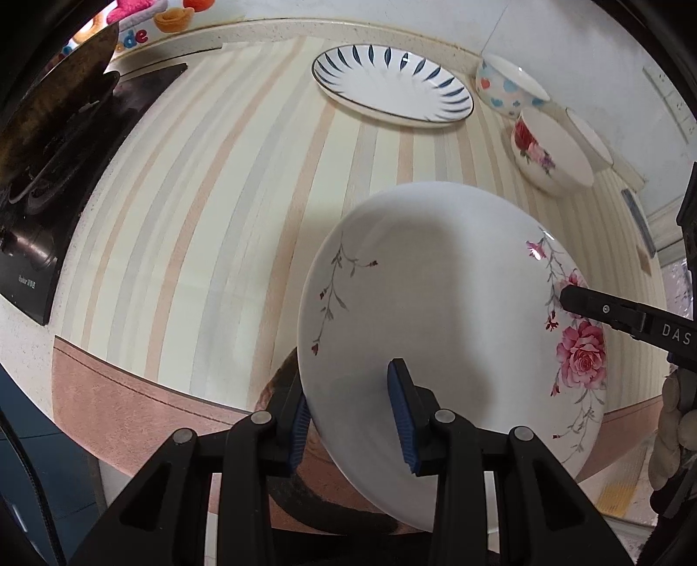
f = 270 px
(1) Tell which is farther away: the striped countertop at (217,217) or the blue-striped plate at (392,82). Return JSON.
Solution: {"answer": "blue-striped plate"}
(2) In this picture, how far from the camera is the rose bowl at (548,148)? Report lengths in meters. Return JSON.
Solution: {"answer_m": 0.216}
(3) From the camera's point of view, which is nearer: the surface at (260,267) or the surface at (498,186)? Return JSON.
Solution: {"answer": "surface at (260,267)"}
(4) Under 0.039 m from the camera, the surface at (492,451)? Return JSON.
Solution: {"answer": false}
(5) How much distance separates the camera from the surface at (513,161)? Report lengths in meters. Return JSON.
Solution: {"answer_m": 0.255}
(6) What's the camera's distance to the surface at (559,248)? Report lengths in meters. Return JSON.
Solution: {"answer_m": 0.159}
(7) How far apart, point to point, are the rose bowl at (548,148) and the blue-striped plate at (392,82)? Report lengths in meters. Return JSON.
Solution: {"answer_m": 0.213}
